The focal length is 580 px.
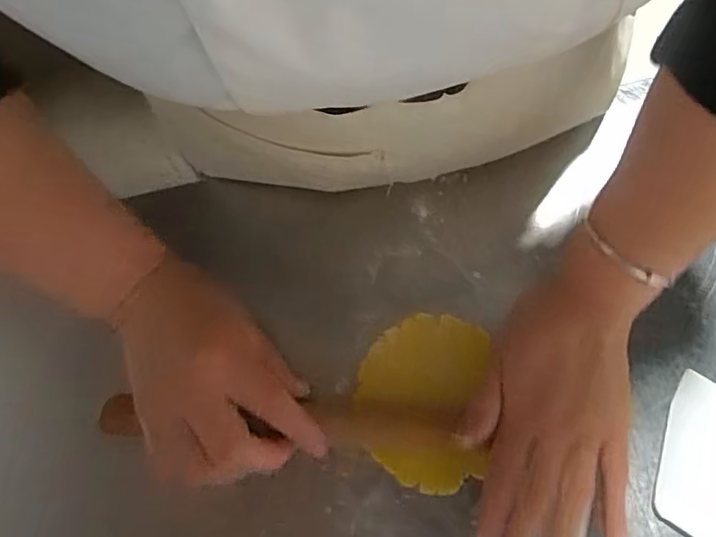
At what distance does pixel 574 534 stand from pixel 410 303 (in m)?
0.17

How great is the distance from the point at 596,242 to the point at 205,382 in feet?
0.79

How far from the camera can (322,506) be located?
15.08 inches

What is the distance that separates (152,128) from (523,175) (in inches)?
10.86

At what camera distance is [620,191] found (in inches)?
13.04

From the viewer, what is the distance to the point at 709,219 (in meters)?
0.31

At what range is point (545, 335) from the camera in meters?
0.35

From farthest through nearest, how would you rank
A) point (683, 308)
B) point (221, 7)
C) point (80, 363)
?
1. point (80, 363)
2. point (683, 308)
3. point (221, 7)

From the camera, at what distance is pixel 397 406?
1.292ft

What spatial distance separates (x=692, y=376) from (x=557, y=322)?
0.13m

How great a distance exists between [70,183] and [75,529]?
52.9cm

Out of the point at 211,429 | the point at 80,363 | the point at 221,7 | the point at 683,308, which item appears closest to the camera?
the point at 221,7

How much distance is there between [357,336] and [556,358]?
0.14 meters

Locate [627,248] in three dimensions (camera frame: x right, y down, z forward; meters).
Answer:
(0.161, -0.012, 0.328)

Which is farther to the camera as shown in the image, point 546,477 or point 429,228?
point 429,228

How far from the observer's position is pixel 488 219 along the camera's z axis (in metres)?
0.44

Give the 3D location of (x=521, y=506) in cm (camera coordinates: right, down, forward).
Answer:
(9.5, 13.4, 34.0)

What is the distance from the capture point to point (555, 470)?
13.22 inches

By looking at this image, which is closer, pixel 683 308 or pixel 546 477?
pixel 546 477

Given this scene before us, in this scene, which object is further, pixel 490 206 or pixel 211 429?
pixel 490 206

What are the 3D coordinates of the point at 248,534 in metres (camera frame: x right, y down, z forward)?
(-0.063, 0.158, 0.382)

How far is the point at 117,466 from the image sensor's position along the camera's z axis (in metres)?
0.77

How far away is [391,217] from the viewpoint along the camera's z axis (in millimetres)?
446
